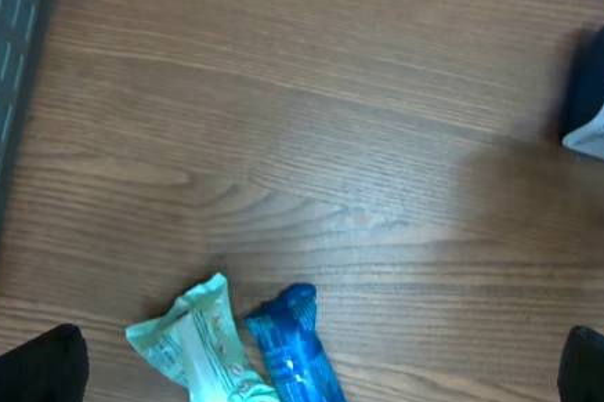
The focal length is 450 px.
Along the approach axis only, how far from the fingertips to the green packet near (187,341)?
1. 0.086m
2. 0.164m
2
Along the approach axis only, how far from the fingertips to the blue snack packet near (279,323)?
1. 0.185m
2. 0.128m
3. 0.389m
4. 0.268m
1
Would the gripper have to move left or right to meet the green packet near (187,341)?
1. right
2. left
2
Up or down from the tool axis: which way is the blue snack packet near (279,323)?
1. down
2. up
1
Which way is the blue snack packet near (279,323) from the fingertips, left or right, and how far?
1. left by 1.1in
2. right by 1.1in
1
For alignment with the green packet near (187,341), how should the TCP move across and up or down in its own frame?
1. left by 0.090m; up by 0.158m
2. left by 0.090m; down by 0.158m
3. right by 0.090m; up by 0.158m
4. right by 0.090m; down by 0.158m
2
